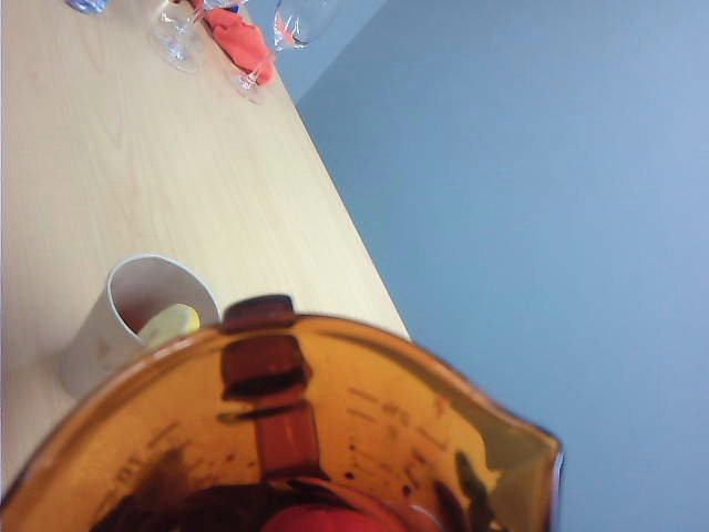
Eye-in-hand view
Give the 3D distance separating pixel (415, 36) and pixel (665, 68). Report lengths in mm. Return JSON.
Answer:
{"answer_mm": 1047}
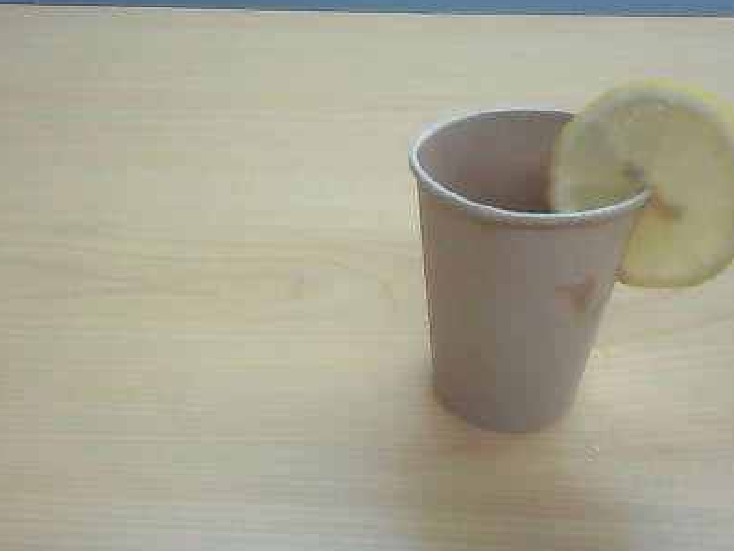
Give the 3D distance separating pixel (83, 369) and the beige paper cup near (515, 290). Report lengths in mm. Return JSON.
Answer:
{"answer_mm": 170}
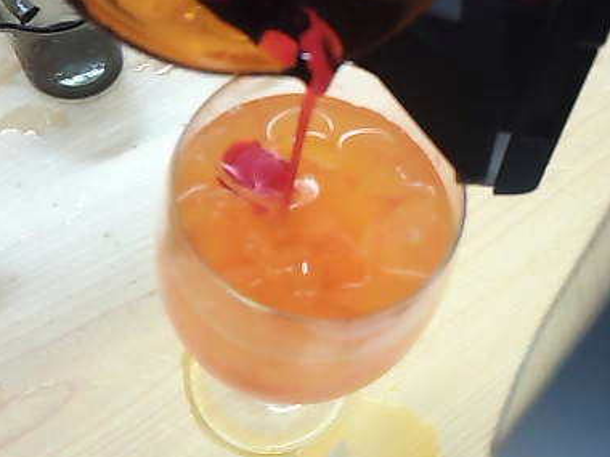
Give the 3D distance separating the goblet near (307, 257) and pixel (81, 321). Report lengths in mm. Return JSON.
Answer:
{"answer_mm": 210}
